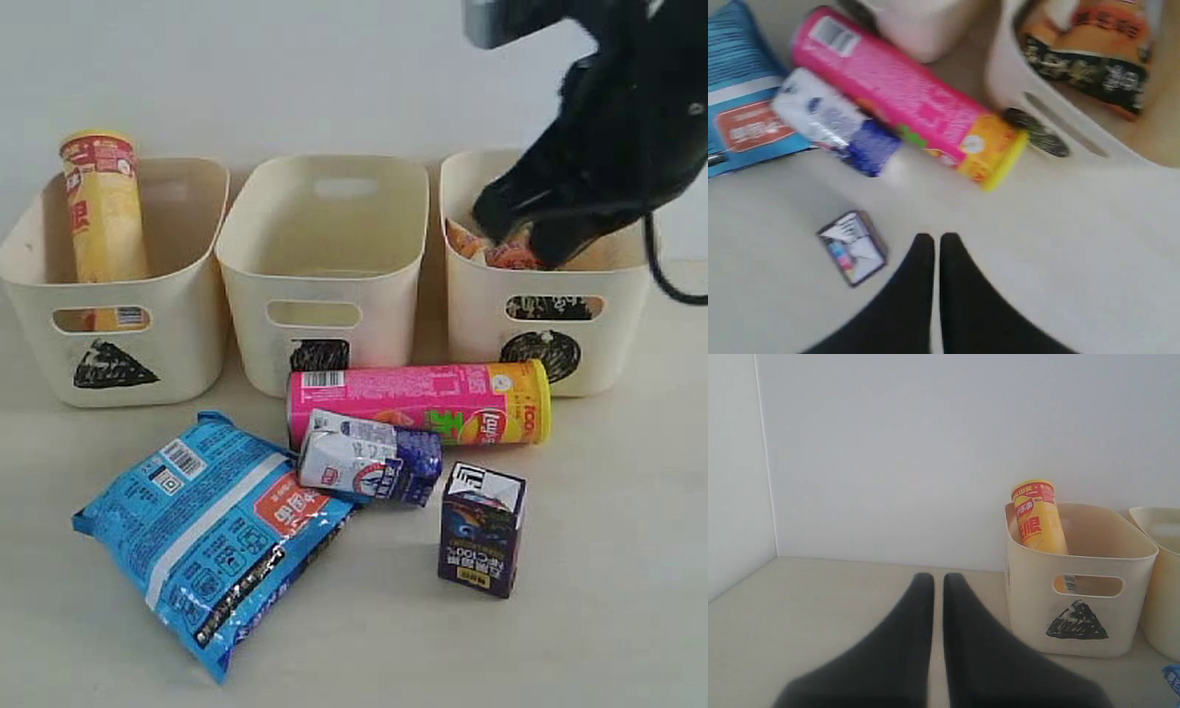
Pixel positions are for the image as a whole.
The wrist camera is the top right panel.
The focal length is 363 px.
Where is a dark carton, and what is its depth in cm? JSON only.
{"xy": [853, 247], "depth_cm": 26.4}
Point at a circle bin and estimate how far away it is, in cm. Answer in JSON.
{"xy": [1007, 77], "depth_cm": 28.4}
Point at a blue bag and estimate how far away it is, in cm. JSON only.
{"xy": [741, 88], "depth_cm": 30.9}
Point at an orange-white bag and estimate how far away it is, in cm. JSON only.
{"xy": [1099, 44], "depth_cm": 30.2}
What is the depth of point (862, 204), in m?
0.357
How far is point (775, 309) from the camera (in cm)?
33.7
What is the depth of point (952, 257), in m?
0.098
